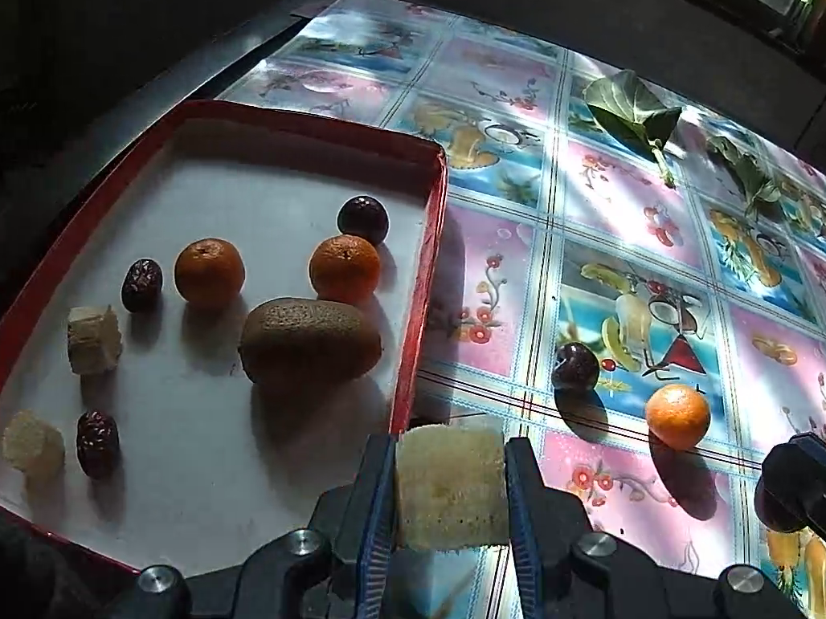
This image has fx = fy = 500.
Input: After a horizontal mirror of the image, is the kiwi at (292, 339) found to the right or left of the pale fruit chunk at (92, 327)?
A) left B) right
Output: A
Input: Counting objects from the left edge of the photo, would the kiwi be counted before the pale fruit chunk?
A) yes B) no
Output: B
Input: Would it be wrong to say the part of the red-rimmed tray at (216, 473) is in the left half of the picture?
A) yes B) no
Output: B
